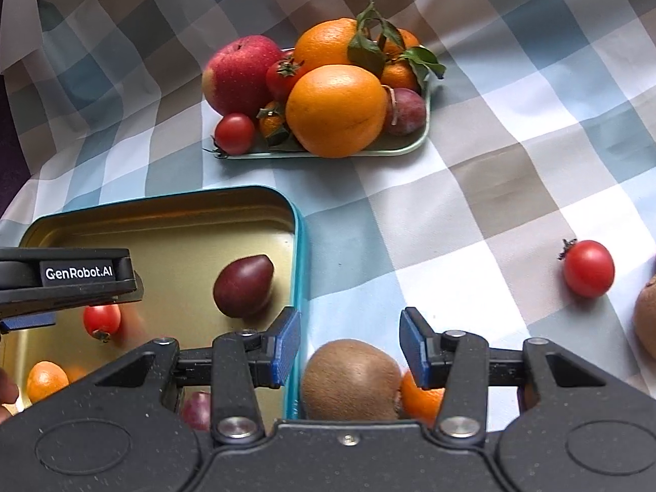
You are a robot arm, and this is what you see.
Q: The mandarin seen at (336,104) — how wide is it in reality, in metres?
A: 0.065
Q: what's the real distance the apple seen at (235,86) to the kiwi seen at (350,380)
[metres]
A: 0.217
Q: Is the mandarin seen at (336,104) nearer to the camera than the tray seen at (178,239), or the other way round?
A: mandarin
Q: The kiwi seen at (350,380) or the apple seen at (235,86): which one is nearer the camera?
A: kiwi
